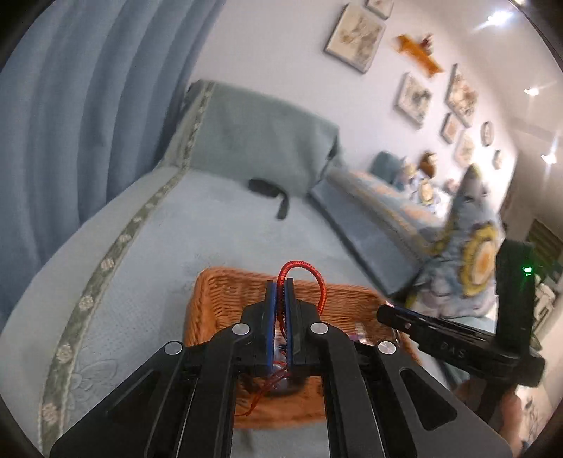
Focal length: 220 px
From the lens, the point at (107, 139) is about 15.7 in away.
From the viewpoint of this photo, the point at (357, 360) is 2.4 in away.
Measured from the camera, the point at (119, 263) is 10.9 in away.
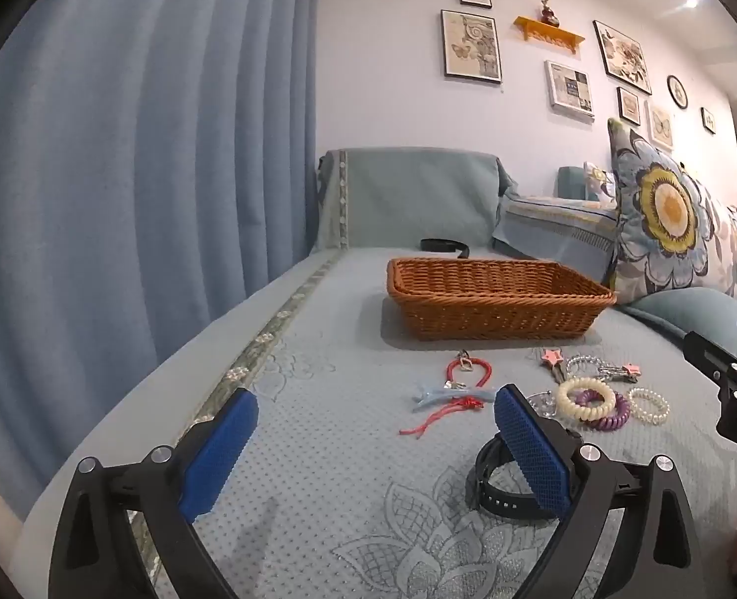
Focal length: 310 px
From the lens, the point at (337, 233) is about 48.9 in away.
From the viewpoint of this photo, the point at (626, 308) is 17.1 in away.
Measured from the camera, the point at (157, 182) is 15.9 in away.
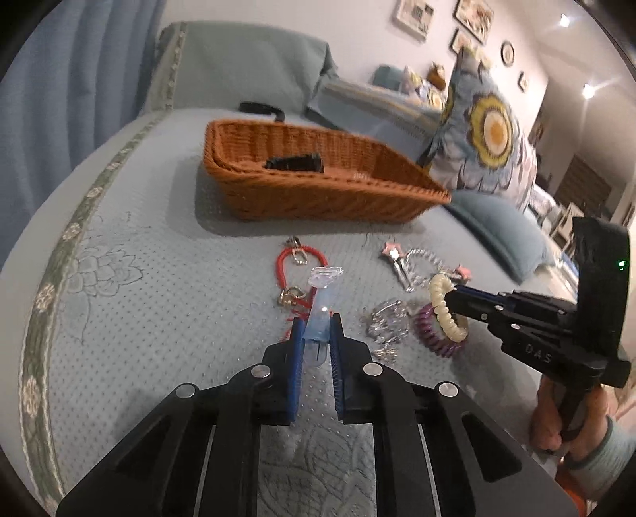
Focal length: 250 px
From the lens, the point at (418, 270) is about 9.5 in away.
From the viewpoint of this photo, the point at (271, 110) is 33.9 in away.
Measured from the camera, the point at (365, 159) is 15.2 in away.
